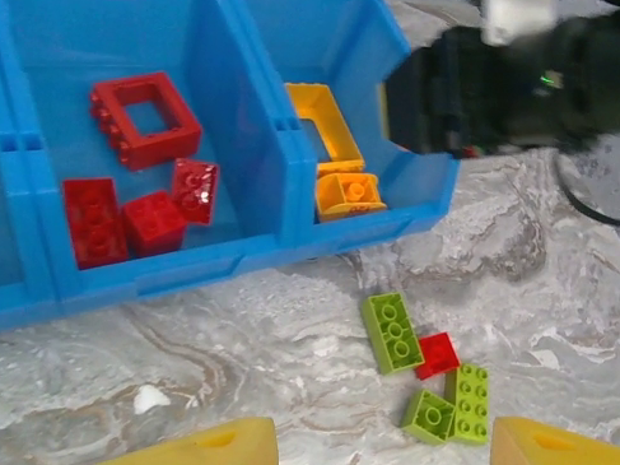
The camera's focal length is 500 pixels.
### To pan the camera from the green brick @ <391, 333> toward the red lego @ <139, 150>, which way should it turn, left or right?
left

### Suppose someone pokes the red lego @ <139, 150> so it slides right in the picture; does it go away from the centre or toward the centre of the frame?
toward the centre

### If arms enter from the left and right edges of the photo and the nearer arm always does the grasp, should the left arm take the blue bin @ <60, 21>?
yes

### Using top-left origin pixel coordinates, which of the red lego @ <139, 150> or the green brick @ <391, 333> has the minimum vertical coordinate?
the red lego

